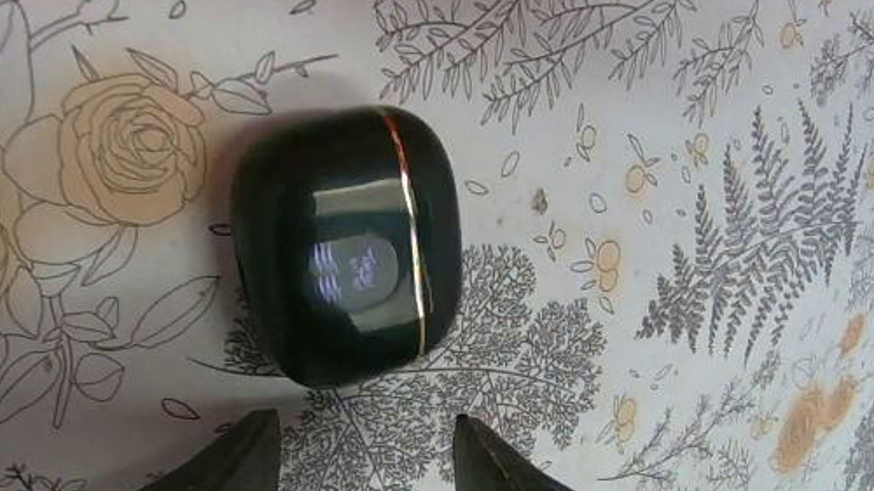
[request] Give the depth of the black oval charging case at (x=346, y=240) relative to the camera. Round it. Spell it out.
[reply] twelve centimetres
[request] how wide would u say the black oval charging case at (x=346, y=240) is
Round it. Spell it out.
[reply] four centimetres
